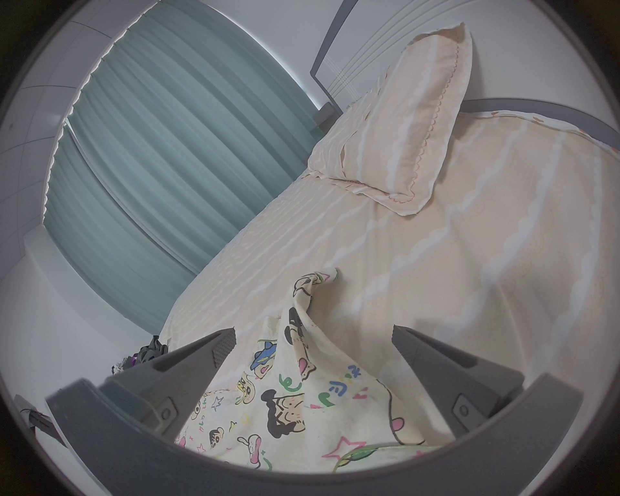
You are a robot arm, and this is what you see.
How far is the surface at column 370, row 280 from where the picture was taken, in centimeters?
16.6
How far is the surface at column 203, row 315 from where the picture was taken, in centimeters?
46.0
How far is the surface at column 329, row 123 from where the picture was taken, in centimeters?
97.0
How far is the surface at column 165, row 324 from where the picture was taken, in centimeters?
92.5
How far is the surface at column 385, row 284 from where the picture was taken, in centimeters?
15.2
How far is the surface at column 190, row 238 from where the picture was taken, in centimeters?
128.1
